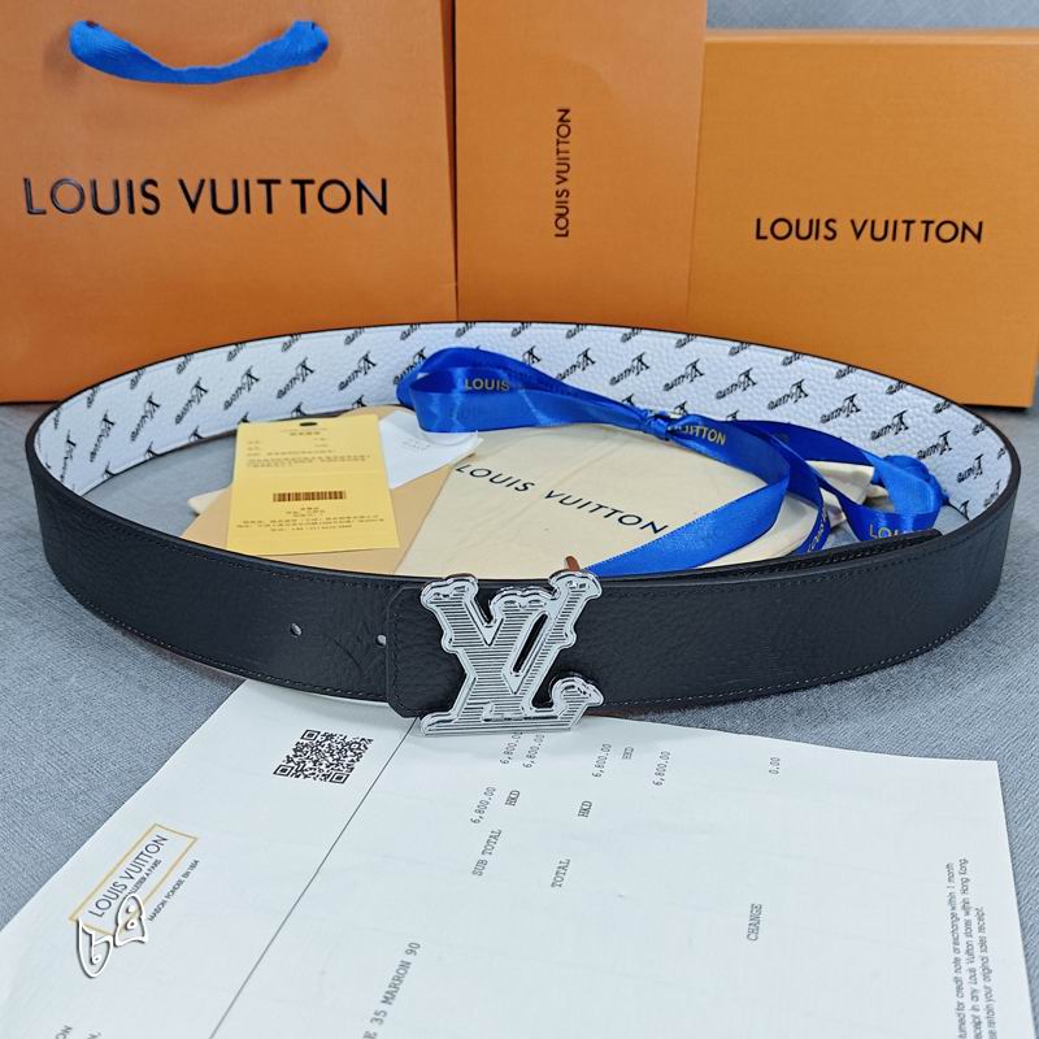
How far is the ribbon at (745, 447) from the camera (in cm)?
48.2
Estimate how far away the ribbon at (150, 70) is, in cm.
57.0
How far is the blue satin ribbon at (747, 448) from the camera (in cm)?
48.2
